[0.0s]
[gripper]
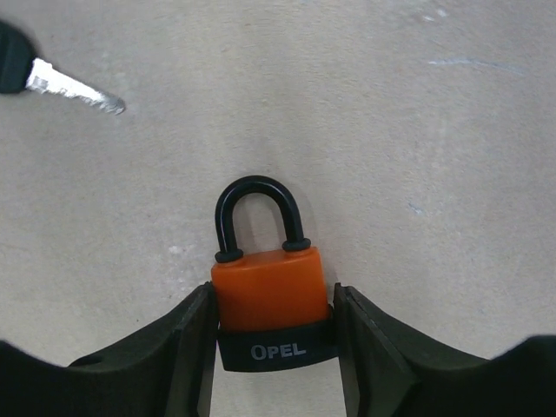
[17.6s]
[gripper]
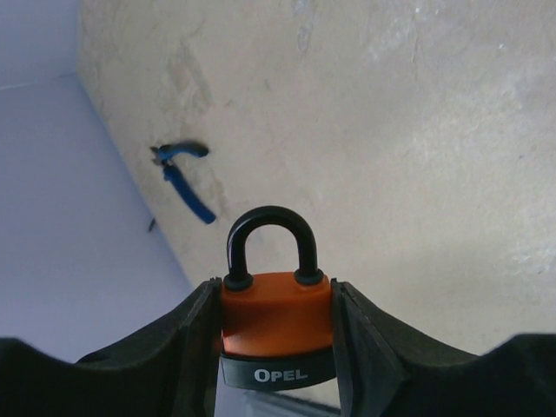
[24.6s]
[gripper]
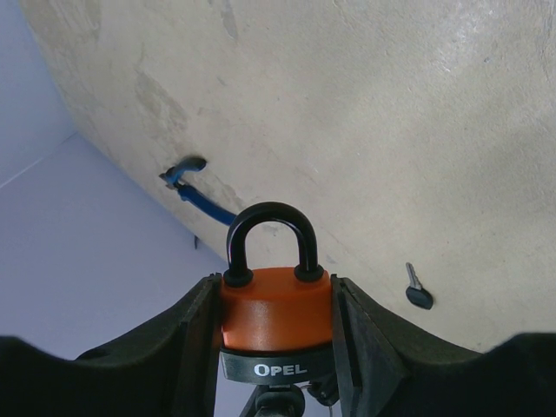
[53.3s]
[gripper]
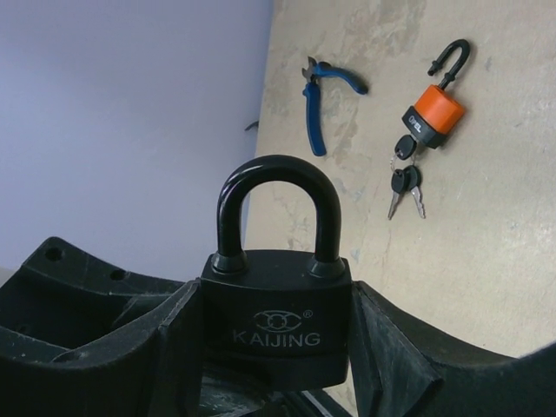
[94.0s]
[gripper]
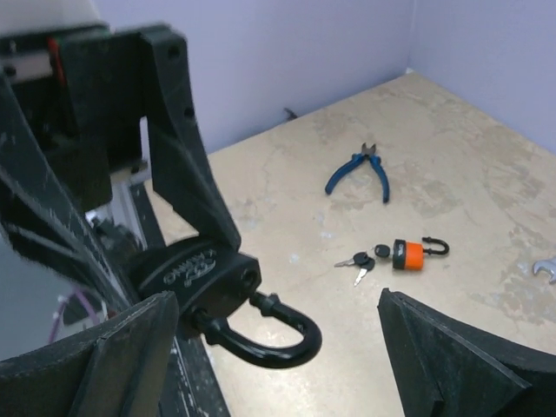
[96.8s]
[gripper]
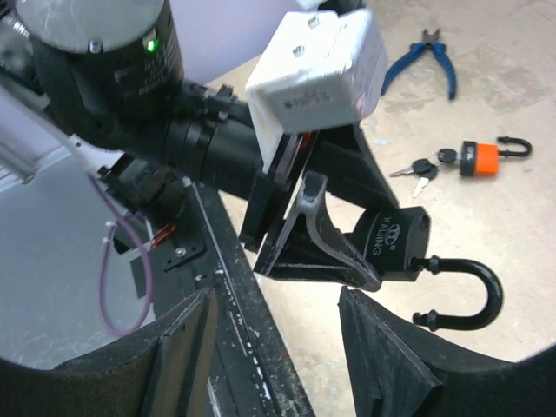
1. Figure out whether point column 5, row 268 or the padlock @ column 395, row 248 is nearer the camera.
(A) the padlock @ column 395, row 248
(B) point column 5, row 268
(A) the padlock @ column 395, row 248
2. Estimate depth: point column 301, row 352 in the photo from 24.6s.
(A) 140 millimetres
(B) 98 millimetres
(A) 140 millimetres
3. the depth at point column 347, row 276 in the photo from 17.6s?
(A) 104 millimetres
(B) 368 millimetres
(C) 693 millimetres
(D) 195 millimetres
(B) 368 millimetres
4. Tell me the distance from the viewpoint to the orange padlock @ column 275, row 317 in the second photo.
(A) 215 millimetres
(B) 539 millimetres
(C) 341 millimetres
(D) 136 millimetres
(D) 136 millimetres
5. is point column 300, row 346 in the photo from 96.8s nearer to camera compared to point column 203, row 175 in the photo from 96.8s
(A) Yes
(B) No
(B) No
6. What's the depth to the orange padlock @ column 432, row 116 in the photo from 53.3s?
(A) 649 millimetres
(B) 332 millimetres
(B) 332 millimetres
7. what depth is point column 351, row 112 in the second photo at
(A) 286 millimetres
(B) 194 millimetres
(A) 286 millimetres
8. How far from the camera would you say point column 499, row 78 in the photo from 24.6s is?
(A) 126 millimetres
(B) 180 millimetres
(B) 180 millimetres
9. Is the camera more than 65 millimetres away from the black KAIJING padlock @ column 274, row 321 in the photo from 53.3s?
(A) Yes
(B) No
(A) Yes
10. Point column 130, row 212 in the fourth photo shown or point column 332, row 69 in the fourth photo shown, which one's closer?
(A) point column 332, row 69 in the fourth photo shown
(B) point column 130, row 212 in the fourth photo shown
(A) point column 332, row 69 in the fourth photo shown
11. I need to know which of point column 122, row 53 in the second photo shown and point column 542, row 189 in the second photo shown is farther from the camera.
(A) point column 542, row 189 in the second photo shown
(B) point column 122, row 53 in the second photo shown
(B) point column 122, row 53 in the second photo shown
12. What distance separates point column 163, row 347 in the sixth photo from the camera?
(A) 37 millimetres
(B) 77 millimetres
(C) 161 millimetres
(B) 77 millimetres
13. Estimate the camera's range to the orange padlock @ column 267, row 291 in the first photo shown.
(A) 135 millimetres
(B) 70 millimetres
(A) 135 millimetres
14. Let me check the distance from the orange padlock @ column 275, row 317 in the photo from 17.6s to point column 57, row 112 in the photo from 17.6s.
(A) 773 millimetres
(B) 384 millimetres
(A) 773 millimetres
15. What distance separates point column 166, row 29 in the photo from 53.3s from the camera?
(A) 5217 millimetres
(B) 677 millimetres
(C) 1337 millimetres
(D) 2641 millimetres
(B) 677 millimetres
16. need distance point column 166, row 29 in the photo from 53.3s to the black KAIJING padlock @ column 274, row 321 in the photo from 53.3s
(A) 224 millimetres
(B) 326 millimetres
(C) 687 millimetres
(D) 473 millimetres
(C) 687 millimetres
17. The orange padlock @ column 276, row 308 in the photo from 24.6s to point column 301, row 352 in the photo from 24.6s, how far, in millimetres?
21 millimetres
